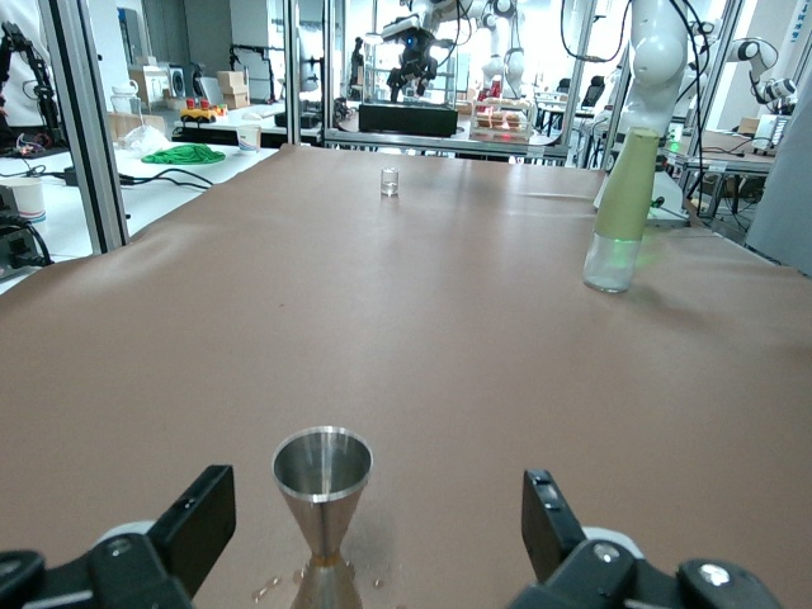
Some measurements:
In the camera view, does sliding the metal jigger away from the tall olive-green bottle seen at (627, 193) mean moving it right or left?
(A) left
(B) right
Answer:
(A)
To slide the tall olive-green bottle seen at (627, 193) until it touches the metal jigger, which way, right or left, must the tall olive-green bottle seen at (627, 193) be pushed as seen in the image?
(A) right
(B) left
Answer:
(B)
